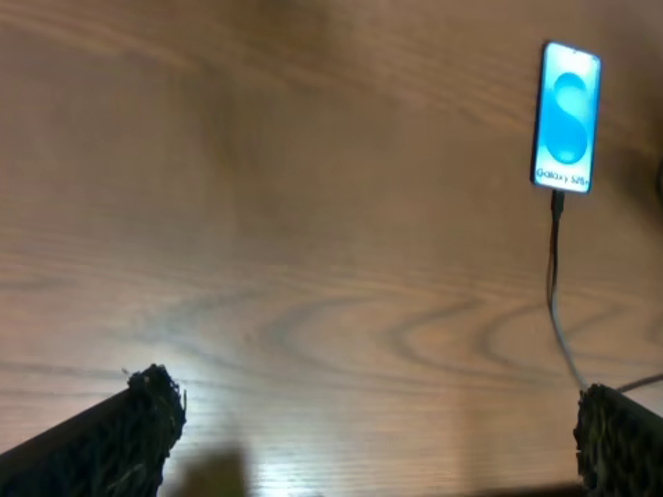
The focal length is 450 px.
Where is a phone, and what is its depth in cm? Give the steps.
Pixel: (571, 66)
Opposite edges: (559, 187), (574, 49)
Span in pixels = sqrt((574 - 559)^2 + (187 - 49)^2) = 139 px
Actual span ≈ 15.6 cm
Depth = focal length * actual span / span in pixels = 450 * 15.6 / 139 = 50.5 cm
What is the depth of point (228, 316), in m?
0.381
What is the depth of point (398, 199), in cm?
43.1
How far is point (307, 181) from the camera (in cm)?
40.2
